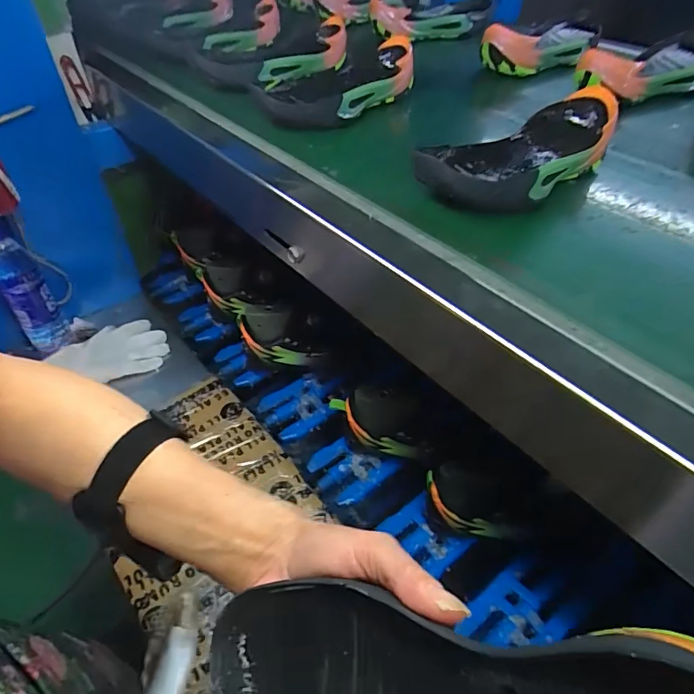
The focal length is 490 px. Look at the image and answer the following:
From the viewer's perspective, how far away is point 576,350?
0.994 ft

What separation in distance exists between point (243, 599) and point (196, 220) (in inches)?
32.28

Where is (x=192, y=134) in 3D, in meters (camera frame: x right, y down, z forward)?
(-0.171, -0.236, 0.543)

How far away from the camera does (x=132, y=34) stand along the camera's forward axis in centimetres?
73.2

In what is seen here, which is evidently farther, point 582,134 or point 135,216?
point 135,216

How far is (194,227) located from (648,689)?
0.96 meters

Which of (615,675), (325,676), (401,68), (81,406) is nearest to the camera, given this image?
(615,675)

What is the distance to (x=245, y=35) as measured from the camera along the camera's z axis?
0.75 metres

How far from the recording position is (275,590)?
0.811 ft

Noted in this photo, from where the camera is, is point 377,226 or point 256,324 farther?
point 256,324

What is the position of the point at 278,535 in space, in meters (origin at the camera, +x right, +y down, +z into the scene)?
(-0.039, 0.108, 0.278)

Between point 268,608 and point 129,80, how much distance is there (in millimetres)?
688

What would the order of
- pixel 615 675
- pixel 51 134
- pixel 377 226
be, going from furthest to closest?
pixel 51 134 > pixel 377 226 > pixel 615 675

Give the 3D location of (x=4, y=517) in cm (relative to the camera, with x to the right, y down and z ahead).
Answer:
(-36.4, 18.1, 51.9)

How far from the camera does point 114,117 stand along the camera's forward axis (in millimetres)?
758

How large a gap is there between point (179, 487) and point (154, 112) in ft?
1.66

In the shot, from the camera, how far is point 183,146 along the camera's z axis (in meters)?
0.57

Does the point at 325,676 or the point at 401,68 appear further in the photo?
the point at 401,68

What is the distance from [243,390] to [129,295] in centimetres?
33.0

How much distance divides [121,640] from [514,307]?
0.71 meters

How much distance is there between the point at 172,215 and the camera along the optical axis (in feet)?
3.07

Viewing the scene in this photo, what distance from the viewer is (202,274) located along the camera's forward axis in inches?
34.21

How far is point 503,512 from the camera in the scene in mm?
587
